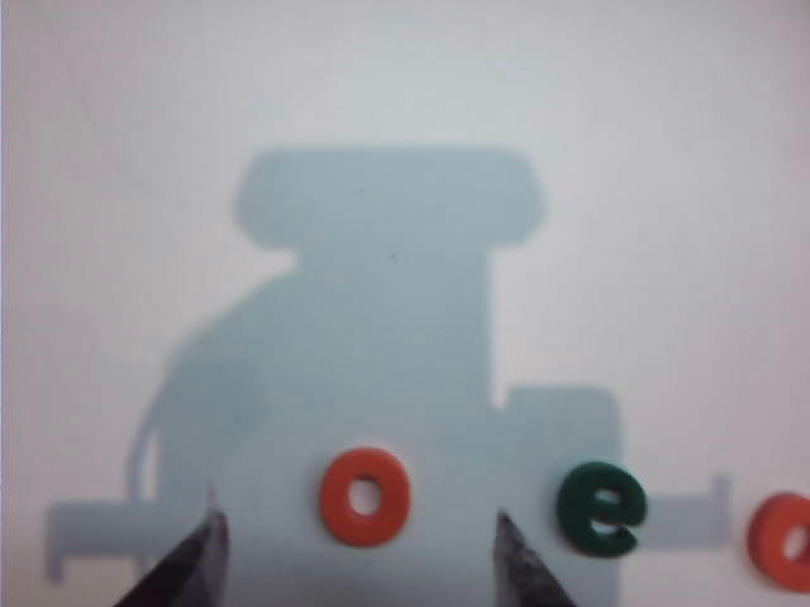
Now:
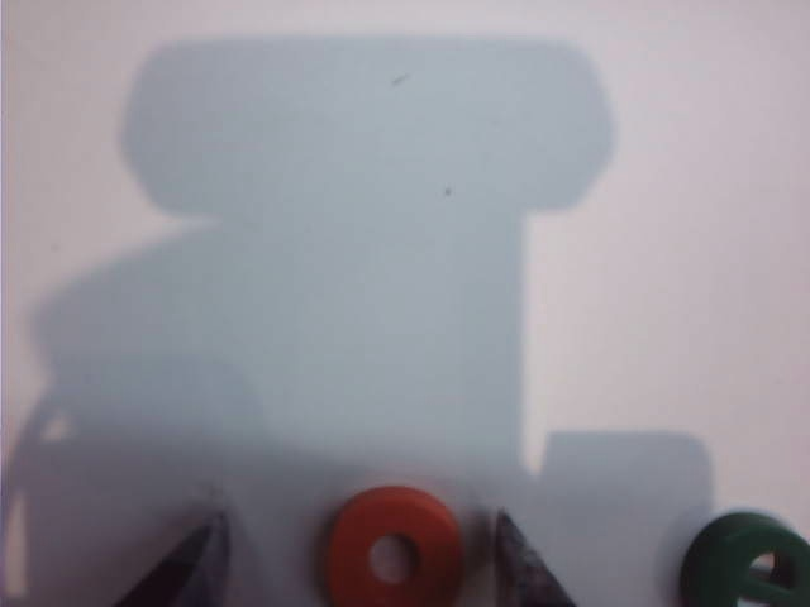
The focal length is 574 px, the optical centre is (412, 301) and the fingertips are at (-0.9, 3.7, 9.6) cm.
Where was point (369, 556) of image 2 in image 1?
[349, 490]
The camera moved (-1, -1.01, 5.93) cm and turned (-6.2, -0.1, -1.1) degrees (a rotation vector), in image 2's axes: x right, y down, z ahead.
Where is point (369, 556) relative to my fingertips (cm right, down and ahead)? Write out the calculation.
In image 1: (349, 490)
Lens distortion: small
Without the rotation = (349, 490) rotated by (6.2, 0.1, 1.1) degrees = (349, 422)
Shift in y = 422 - 556 = -134 px
Pixels from centre = 422 - 301 = 121 px
Depth = (focal length × move down - pixels from centre × move ahead) / shift = (574 × (-1.01) - 121 × 5.93) / (-134) = (-579.74 - 717.53) / (-134) = -1297.27 / (-134) = 9.7 cm
Right of the camera = (x - centre x) × depth / focal length = (369 - 412) × 9.7 / 574 = -0.7 cm
Down from the camera = (y - centre y) × depth / focal length = (556 - 301) × 9.7 / 574 = 4.3 cm
Offset = (right, down, depth) - fingertips = (-0.7, 4.3, 9.7) - (-0.9, 3.7, 9.6) = (0.2, 0.6, 0.1) cm
Would closing now pinch that exact spot? yes
